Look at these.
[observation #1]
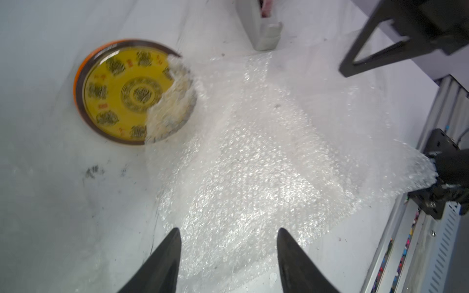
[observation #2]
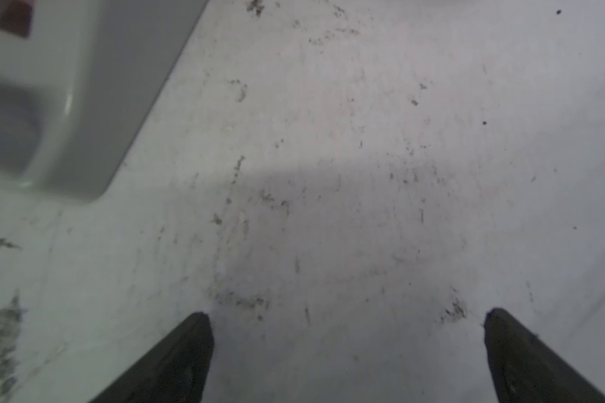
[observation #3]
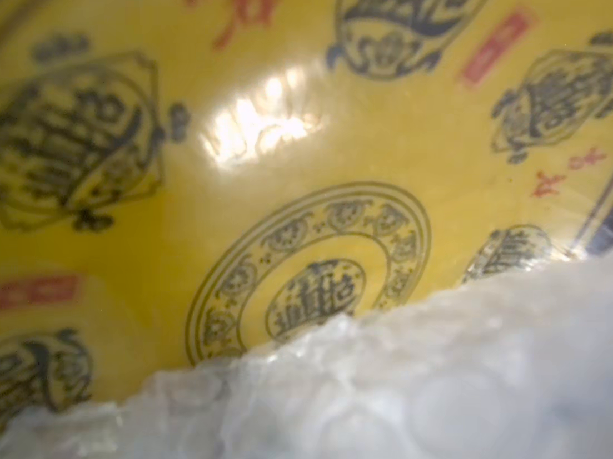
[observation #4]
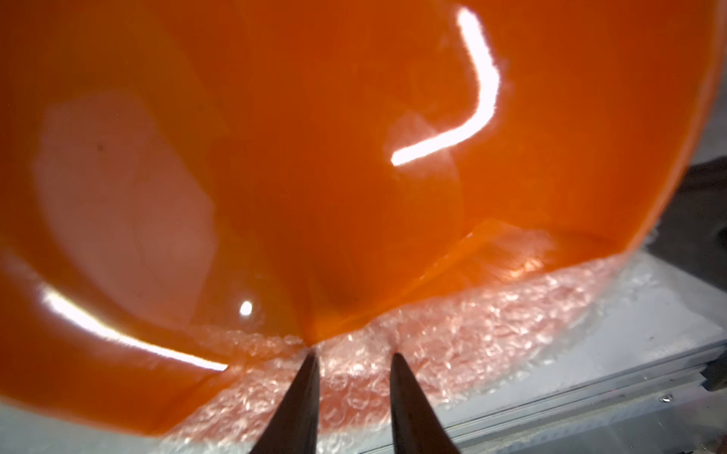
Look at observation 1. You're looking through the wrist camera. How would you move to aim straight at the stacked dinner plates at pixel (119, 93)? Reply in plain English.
For the TCP to aim directly at the stacked dinner plates at pixel (119, 93), the required in-plane correction is 16.0 centimetres left and 4.3 centimetres up.

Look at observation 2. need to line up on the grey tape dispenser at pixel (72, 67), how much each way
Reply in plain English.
Before approaching the grey tape dispenser at pixel (72, 67), the arm must first move 7.8 centimetres left and 7.5 centimetres up.

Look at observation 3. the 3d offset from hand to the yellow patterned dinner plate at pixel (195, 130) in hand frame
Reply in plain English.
Expressed in the hand's own frame, the displacement to the yellow patterned dinner plate at pixel (195, 130) is 1.1 centimetres left, 7.4 centimetres up and 0.1 centimetres back.

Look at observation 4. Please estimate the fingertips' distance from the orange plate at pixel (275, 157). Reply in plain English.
Straight-line range from the fingertips to the orange plate at pixel (275, 157): 7.7 centimetres.

